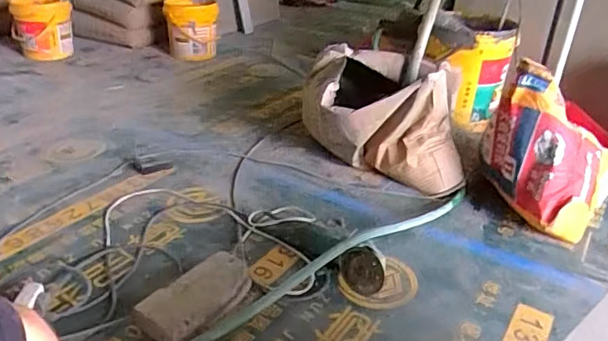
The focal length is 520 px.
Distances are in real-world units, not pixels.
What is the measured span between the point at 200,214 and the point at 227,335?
40.6cm

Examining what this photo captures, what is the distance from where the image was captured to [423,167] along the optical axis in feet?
4.50

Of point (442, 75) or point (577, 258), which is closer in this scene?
point (577, 258)

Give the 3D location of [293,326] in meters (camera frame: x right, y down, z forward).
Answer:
(-0.019, 0.286, 0.959)

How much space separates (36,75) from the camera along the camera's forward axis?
6.472ft

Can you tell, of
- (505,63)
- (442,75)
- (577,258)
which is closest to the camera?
(577,258)

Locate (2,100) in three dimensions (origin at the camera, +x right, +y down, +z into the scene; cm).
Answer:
(-108.2, -25.2, 185.9)

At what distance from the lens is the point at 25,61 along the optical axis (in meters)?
2.21

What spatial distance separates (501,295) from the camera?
3.441ft

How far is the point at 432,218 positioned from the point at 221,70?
1195mm

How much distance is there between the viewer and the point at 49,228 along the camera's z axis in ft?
3.84

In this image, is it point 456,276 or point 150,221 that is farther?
point 150,221

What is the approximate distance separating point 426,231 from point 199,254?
519 millimetres

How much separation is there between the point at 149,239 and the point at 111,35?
1474 millimetres

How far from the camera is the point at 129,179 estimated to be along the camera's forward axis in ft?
4.51

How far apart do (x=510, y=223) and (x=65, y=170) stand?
3.778 ft

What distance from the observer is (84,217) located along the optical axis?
3.978 ft

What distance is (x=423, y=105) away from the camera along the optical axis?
51.79 inches

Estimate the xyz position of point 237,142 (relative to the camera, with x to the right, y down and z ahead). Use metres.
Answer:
(-0.205, -0.087, 1.612)

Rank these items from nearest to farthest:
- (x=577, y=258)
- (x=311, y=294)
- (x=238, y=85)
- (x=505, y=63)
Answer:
(x=311, y=294), (x=577, y=258), (x=505, y=63), (x=238, y=85)

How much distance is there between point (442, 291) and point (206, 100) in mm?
1196

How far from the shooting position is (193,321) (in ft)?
3.01
